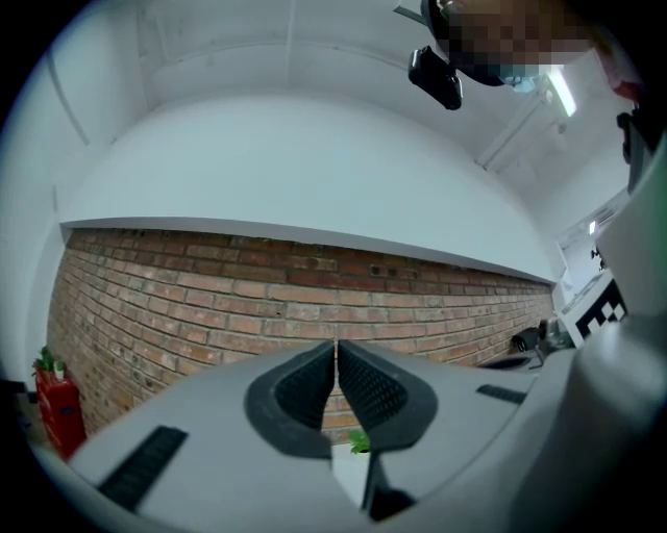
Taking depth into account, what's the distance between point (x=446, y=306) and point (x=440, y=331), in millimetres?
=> Approx. 120 millimetres
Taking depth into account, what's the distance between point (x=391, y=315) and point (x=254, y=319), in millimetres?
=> Approx. 463 millimetres
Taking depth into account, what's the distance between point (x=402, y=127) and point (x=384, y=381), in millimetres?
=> Approx. 1553 millimetres
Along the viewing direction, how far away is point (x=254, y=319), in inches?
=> Approx. 17.6 inches
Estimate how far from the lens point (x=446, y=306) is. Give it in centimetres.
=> Approx. 60.2 centimetres
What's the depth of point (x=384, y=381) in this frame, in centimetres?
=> Approx. 6.4 centimetres
